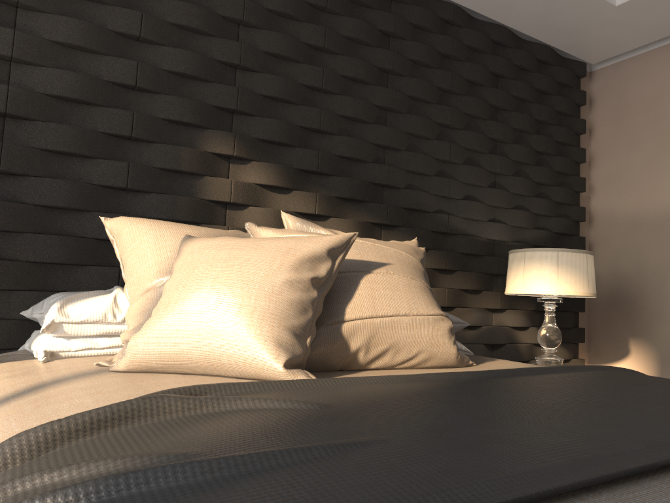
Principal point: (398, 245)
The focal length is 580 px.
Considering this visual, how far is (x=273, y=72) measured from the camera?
2596mm

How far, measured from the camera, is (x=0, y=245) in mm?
1967

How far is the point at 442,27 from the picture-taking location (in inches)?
127

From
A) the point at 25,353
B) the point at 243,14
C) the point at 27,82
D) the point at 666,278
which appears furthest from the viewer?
the point at 666,278

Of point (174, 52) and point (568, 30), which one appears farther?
point (568, 30)

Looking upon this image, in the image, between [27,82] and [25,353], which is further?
[27,82]

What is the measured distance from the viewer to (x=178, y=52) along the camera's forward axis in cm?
232

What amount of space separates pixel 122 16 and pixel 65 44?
239 mm

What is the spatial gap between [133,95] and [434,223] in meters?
1.55

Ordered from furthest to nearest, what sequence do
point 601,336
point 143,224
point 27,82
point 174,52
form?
point 601,336, point 174,52, point 27,82, point 143,224

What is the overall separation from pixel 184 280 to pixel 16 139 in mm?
1117

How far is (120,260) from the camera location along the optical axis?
5.73 ft

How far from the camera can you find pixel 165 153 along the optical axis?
2273mm

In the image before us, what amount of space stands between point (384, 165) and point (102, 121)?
1.27 metres

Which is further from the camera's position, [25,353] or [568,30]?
[568,30]

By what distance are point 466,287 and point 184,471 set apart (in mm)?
2624

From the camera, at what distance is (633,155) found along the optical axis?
376 cm

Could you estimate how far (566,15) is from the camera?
3.33m

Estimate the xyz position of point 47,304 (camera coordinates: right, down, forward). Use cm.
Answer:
(-110, 18, 180)

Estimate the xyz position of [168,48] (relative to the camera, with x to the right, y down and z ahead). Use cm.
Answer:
(-92, -79, 231)

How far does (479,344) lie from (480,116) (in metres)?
1.30

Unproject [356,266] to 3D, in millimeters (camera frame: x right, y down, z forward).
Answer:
(-118, 58, 1647)

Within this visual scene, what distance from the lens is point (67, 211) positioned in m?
2.09
